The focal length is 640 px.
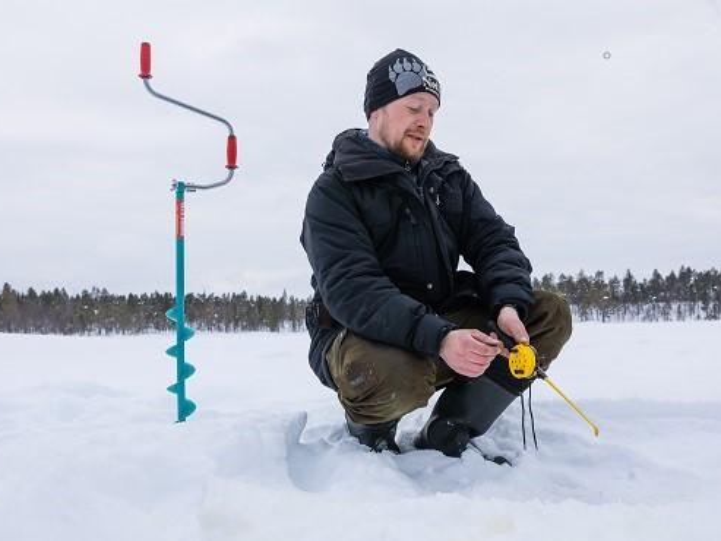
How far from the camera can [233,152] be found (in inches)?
136

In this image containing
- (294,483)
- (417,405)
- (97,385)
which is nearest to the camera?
(294,483)

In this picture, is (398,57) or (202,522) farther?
(398,57)

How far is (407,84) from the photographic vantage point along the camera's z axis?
2.62 metres

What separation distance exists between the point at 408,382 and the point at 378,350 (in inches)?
6.6

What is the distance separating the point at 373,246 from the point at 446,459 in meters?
0.85

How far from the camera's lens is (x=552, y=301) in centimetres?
262

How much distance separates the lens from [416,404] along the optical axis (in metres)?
2.48

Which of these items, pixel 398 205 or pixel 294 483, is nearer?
pixel 294 483

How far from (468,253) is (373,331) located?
0.75 metres

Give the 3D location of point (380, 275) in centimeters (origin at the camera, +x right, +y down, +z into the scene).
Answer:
(8, 2, 236)

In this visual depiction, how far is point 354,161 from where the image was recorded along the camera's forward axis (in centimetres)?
252

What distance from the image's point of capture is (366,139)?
104 inches

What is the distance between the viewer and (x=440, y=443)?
2488 mm

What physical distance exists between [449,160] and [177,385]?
1626 millimetres

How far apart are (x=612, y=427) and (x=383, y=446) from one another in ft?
4.12

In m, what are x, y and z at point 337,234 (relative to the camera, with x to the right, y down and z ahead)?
(-0.09, -0.14, 2.44)

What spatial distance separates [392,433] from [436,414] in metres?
0.19

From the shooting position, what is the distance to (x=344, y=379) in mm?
2336

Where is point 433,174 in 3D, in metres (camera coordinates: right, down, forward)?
(0.31, -0.40, 2.68)

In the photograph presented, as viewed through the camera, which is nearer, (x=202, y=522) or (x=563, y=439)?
(x=202, y=522)

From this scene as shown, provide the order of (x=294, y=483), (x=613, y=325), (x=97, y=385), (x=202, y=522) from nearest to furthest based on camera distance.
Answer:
(x=202, y=522) → (x=294, y=483) → (x=97, y=385) → (x=613, y=325)

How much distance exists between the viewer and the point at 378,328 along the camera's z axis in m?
2.27
